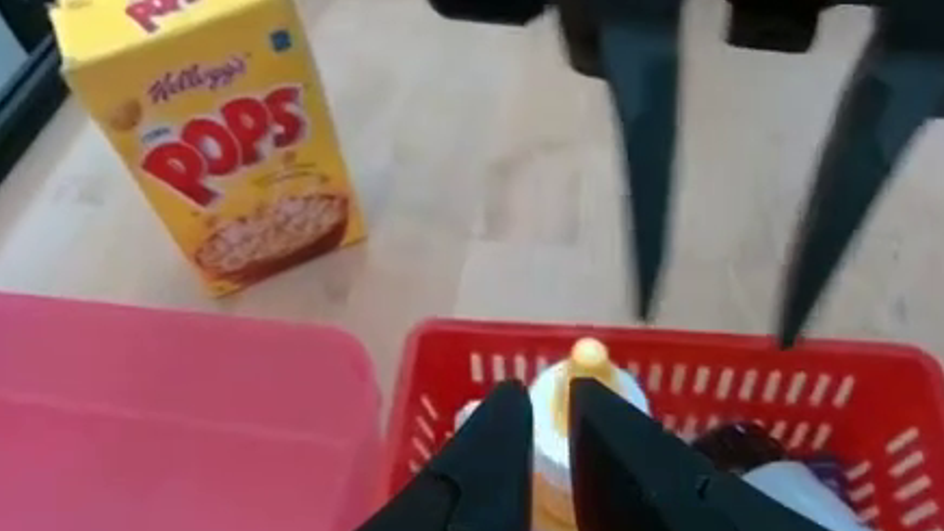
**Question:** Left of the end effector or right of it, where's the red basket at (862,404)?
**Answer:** right

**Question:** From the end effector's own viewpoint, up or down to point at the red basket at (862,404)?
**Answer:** down

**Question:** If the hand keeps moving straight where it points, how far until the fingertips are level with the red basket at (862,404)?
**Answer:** around 8.8 cm

